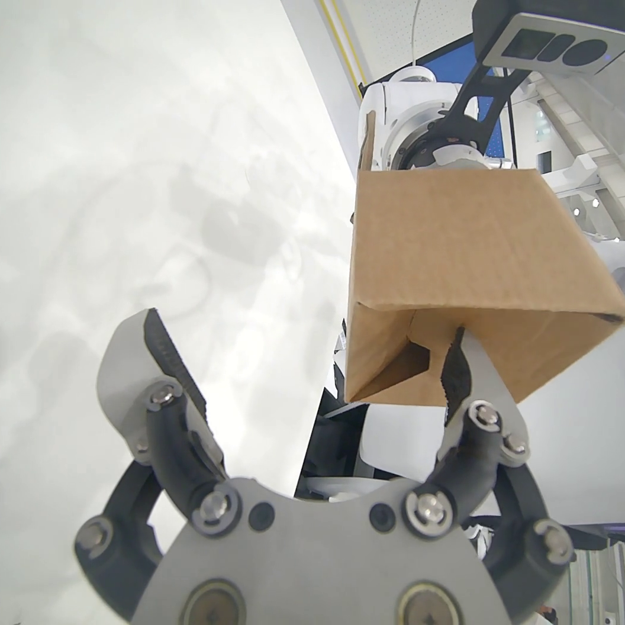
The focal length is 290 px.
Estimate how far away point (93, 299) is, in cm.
19.8
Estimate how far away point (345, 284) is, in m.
0.579
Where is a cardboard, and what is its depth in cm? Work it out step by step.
Location: (482, 250)
Edge pixels: (351, 266), (615, 283)
Size in the image = √((615 - 351)² + (283 - 266)²) = 265 px
Actual size ≈ 8.1 cm
Depth = focal length · actual size / size in the image = 290 · 8.1 / 265 = 8.9 cm
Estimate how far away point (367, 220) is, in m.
0.104
